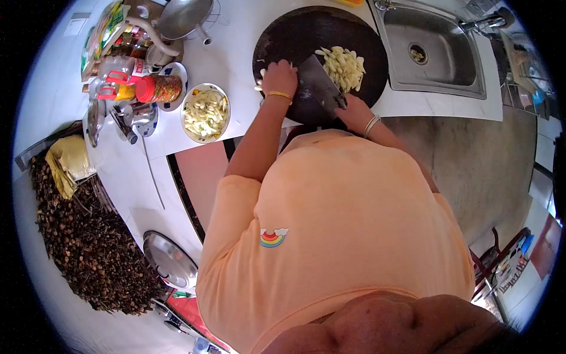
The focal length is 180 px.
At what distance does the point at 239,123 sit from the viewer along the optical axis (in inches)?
22.05

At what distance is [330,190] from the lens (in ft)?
0.666

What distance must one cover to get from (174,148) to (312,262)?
744mm

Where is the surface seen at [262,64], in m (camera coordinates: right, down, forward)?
(-0.076, -0.319, 0.431)

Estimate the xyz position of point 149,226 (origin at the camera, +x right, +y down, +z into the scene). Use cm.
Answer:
(-88.1, 30.1, 85.3)

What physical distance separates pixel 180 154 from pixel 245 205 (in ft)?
2.029

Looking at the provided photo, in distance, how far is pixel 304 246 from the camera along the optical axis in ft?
0.568

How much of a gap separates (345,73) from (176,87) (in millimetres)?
546

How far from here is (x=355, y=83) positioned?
0.405 metres

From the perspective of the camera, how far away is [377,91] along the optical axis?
416 mm

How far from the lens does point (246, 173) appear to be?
33.4cm

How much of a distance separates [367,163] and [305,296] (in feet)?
0.590

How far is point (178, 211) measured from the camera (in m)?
0.745

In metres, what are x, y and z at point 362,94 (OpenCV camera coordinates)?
(0.199, -0.230, 0.429)

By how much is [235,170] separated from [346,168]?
0.211 metres

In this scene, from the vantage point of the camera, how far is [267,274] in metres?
0.163

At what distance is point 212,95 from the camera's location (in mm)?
498
